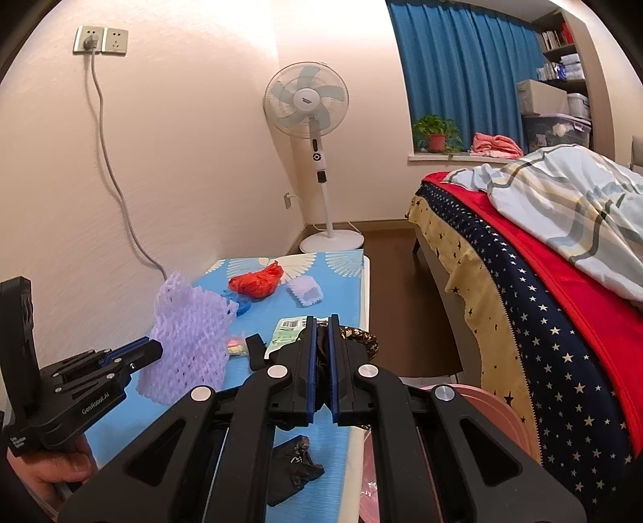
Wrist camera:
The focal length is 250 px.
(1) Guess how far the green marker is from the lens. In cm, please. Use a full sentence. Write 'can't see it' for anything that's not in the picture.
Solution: can't see it
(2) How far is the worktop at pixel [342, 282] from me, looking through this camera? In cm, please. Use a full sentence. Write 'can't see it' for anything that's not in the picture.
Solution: The z-distance from the camera to the worktop at pixel [342, 282] is 53.4 centimeters.
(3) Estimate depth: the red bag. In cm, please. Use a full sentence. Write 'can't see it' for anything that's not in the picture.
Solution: The distance from the camera to the red bag is 50.8 centimeters.
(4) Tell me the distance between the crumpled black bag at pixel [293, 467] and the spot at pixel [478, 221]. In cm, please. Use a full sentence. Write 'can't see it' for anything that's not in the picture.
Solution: The segment joining the crumpled black bag at pixel [293, 467] and the spot at pixel [478, 221] has a length of 55.1 centimeters.
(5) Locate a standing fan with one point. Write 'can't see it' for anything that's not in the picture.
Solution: [308, 105]
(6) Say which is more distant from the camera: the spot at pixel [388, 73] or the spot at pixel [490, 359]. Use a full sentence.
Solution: Of the spot at pixel [388, 73] and the spot at pixel [490, 359], the one with the larger depth is the spot at pixel [388, 73].
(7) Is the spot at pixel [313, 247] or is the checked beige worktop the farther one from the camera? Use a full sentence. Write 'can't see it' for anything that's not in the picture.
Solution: can't see it
